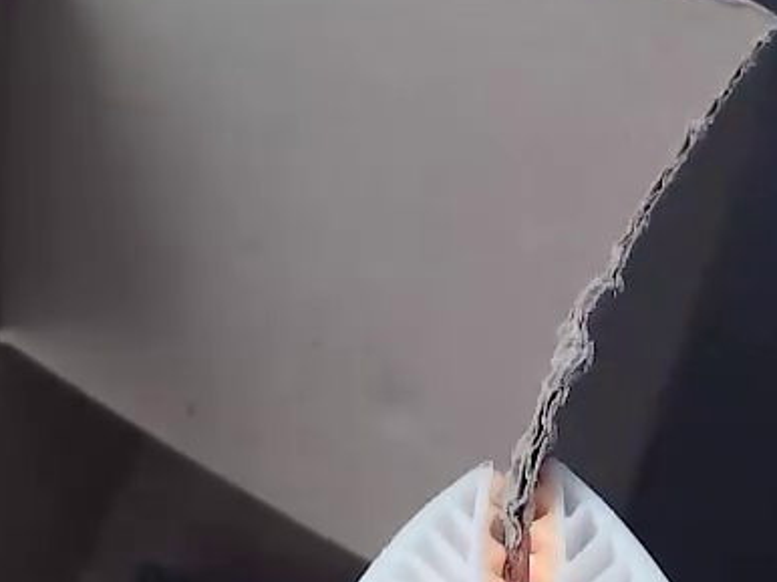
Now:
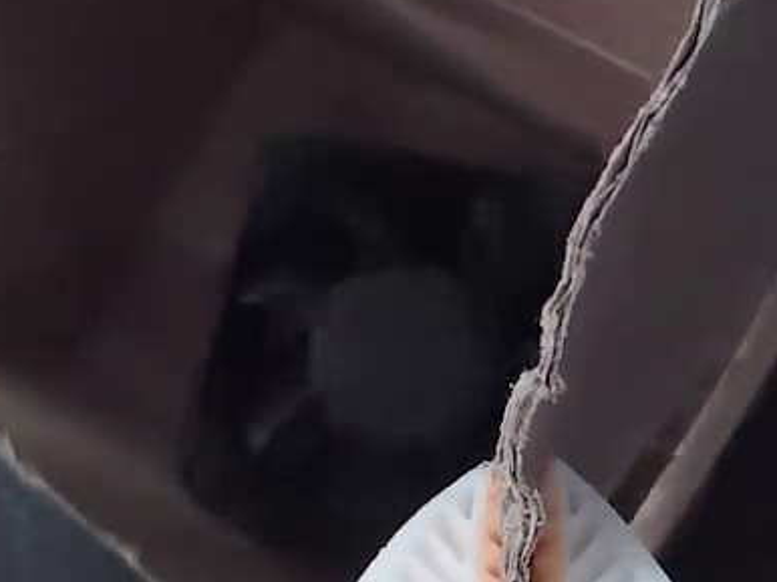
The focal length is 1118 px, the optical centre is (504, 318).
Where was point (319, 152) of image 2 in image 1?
[182, 573]
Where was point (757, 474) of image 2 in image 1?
out of view
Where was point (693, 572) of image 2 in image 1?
out of view
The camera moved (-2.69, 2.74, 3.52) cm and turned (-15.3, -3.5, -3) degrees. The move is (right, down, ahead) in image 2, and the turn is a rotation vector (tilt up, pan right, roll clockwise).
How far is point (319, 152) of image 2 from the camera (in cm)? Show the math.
Same point in image 1: (182, 573)
Lens distortion: too large to triangulate
Estimated depth ≈ 26.6 cm
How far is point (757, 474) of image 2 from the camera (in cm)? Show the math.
Same point in image 1: out of view, so can't triangulate
Estimated depth ≈ 26.2 cm
